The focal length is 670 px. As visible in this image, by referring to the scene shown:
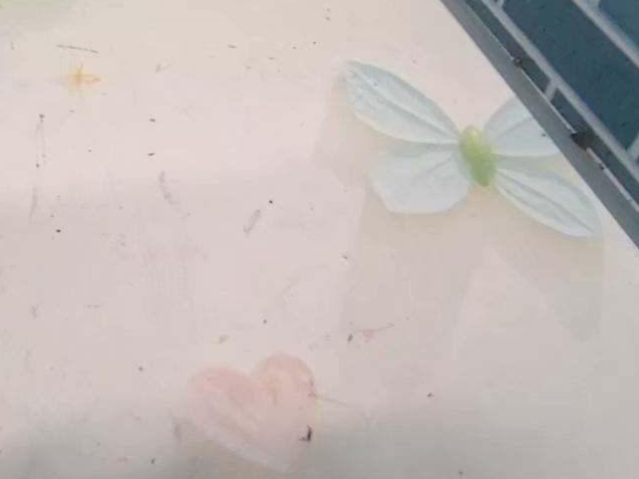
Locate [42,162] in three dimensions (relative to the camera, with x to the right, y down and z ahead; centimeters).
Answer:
(-9.9, -2.5, 22.9)

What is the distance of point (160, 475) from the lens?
0.173 metres

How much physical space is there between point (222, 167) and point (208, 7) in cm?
10.0

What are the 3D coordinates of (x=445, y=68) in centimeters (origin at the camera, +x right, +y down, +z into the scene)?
(5.4, -7.2, 31.1)

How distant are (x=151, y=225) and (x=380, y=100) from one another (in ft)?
0.383

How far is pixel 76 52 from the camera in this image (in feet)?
0.885

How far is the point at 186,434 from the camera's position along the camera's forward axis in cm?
18.2

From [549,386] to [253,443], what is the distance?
0.094 meters

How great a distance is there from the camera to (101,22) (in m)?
0.286

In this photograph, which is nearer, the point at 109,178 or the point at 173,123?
the point at 109,178

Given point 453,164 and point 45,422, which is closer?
point 45,422

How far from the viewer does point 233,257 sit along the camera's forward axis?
22.1cm

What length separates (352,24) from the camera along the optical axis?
1.049 ft

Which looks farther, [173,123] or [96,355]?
[173,123]

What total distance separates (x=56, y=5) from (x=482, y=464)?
0.243m

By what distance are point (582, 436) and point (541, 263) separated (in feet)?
0.199

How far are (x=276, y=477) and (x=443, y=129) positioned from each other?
6.19 inches

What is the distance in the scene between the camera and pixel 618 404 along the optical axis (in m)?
0.219

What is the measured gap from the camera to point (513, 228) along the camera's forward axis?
0.842 ft

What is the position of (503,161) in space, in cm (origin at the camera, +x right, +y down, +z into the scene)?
(7.1, -2.9, 27.9)

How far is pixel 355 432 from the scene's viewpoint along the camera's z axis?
19.3cm

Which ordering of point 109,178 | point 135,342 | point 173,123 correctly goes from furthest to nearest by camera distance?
point 173,123, point 109,178, point 135,342

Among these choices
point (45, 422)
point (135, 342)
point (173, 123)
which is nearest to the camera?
point (45, 422)
